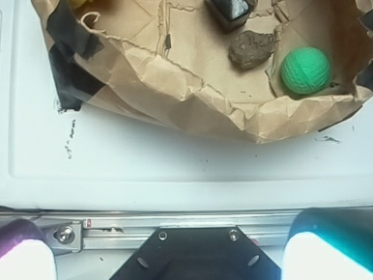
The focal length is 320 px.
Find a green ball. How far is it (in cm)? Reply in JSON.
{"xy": [306, 70], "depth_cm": 25.6}
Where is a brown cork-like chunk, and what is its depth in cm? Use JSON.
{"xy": [253, 48], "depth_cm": 27.0}
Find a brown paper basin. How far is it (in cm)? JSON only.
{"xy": [184, 87], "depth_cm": 17.2}
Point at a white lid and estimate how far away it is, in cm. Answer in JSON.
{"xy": [203, 165], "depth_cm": 28.1}
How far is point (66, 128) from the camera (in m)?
0.29
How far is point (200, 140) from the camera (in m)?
0.28
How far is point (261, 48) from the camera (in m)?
0.27
